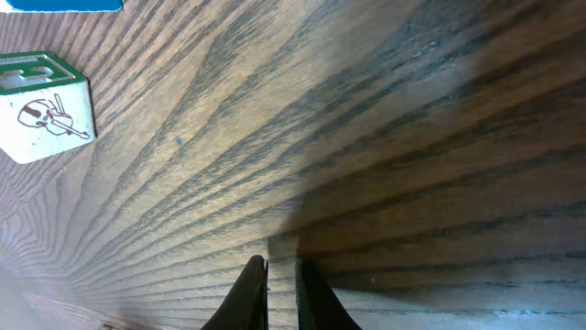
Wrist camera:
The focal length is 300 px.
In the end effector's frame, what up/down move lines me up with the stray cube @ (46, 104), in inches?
up 1.8 inches
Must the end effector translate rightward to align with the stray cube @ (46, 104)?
no
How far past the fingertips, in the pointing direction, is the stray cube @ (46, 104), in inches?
1.4 inches
